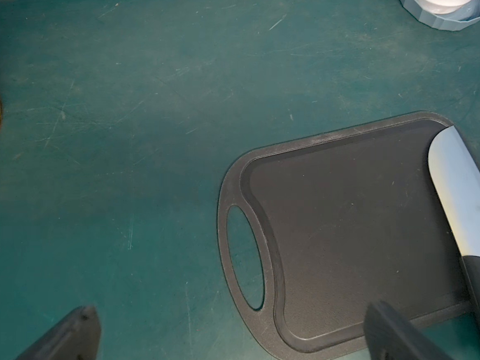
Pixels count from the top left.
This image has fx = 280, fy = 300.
The board at <346, 225> lies roughly 231mm from the fingertips.
